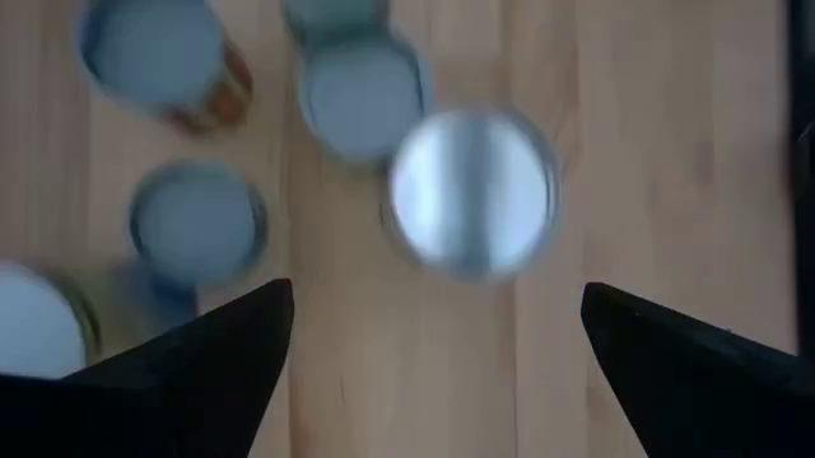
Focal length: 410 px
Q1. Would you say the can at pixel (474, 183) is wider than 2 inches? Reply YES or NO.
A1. YES.

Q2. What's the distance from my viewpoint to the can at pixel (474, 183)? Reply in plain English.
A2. Around 6.4 inches.

